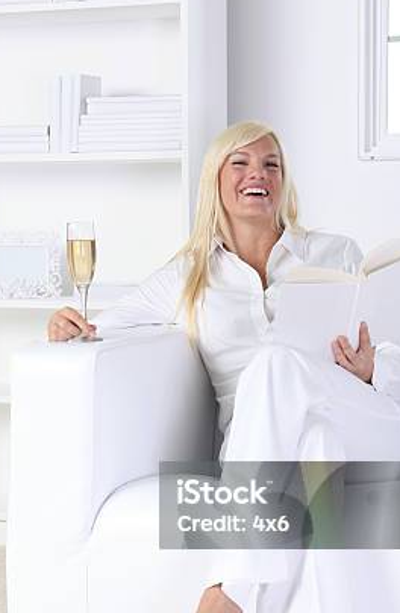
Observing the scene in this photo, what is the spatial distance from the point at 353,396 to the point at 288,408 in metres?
0.19

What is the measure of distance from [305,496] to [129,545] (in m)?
0.37

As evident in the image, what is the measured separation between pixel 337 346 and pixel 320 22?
150 cm

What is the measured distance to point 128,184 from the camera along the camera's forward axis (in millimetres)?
3953

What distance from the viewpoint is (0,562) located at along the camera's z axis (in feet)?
12.3

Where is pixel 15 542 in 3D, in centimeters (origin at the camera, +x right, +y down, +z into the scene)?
(-36, 46, 258)

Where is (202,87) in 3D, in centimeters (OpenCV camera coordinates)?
(1, -59, 359)

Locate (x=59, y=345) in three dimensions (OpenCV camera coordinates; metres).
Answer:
(-0.27, 0.08, 2.59)

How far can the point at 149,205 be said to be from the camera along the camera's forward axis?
3.94m

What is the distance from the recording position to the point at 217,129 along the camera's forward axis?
369cm

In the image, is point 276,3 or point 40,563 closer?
point 40,563

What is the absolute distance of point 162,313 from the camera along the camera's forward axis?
117 inches

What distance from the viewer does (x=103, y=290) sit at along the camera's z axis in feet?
12.3

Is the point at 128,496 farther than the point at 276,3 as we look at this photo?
No

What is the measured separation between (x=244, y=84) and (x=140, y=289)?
40.1 inches

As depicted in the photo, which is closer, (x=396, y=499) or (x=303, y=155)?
(x=396, y=499)

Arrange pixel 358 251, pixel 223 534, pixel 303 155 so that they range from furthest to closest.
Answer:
pixel 303 155
pixel 358 251
pixel 223 534

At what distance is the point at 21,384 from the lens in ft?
8.37

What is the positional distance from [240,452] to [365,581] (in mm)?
318

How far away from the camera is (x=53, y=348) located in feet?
8.43

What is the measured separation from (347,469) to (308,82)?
160cm

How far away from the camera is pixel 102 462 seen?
2535mm

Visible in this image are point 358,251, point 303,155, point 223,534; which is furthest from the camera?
point 303,155
